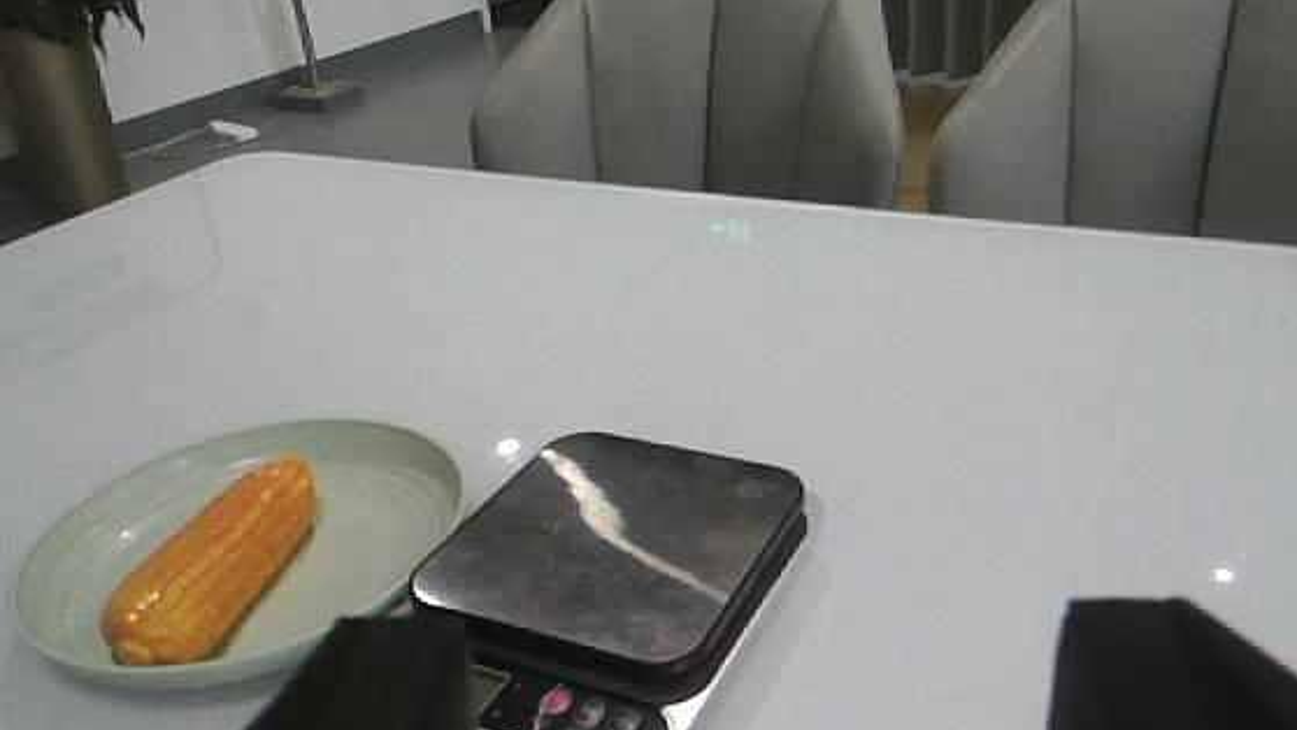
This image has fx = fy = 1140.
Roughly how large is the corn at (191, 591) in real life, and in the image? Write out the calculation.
Real size ≈ 12.6 cm
Endpoints: (121, 662), (312, 471)
Size in the image = √((312 − 121)² + (662 − 471)²) = 270 px
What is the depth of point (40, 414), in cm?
71.5
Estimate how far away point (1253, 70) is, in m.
1.070
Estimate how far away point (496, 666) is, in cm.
45.0
